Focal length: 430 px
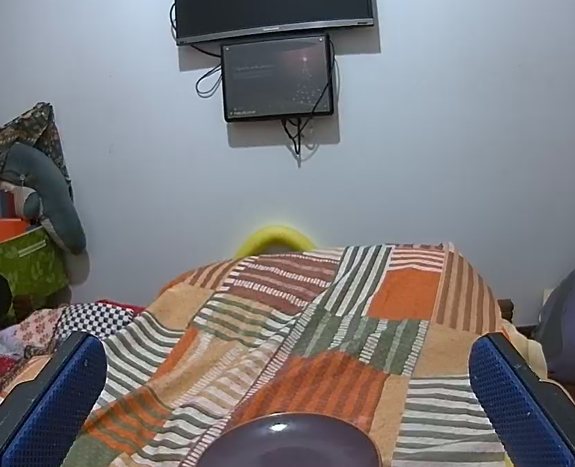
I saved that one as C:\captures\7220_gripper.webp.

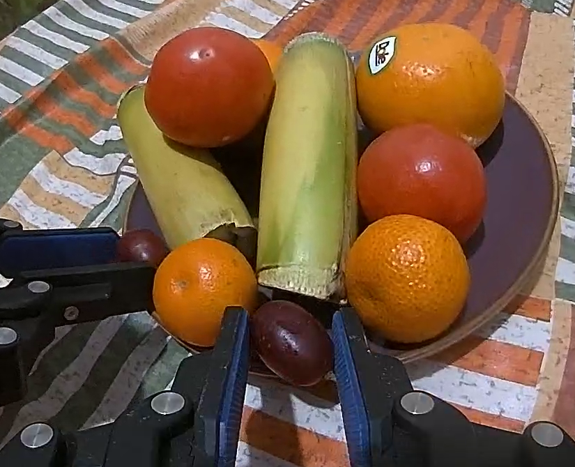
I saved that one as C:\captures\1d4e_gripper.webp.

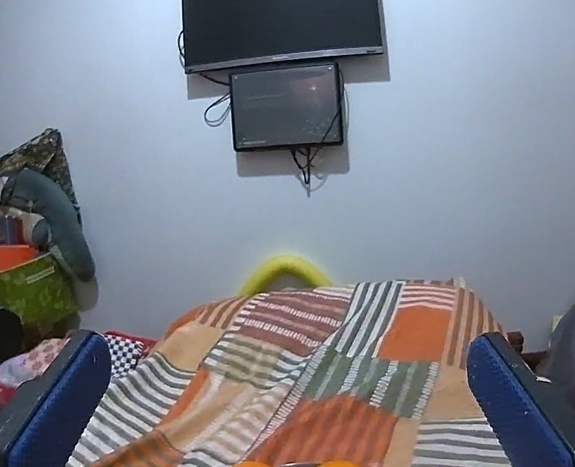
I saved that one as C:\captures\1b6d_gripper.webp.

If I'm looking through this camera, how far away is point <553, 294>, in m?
1.48 meters
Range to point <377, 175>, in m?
1.51 meters
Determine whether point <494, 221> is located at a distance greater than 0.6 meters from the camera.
Yep
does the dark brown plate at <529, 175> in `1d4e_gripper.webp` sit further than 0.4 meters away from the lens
Nope
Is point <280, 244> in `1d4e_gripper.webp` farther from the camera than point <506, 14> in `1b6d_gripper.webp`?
Nope
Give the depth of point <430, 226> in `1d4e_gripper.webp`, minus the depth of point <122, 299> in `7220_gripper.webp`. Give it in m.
-1.71 meters
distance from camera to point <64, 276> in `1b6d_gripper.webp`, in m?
1.70 meters
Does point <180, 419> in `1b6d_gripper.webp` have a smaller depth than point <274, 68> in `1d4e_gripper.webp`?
Nope
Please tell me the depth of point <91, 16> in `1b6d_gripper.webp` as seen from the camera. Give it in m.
1.56 meters
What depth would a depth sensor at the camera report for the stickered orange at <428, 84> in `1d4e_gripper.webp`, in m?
0.15 meters
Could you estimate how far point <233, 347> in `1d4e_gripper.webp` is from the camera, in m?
0.10 meters
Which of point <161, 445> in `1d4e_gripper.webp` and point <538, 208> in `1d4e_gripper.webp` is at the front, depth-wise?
Point <161, 445> in `1d4e_gripper.webp`
